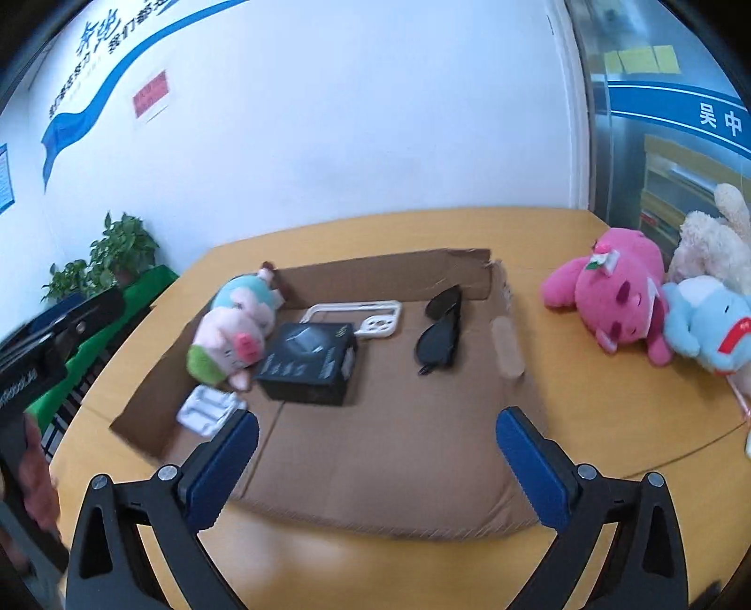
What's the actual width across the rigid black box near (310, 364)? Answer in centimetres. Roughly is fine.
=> 11 centimetres.
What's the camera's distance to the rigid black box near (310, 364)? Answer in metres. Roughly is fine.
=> 0.31 metres.
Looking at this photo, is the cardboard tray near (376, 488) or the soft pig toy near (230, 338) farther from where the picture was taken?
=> The soft pig toy.
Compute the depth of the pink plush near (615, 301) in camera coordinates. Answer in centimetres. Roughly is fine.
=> 26 centimetres.
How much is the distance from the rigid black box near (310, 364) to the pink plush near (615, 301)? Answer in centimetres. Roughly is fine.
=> 37 centimetres.
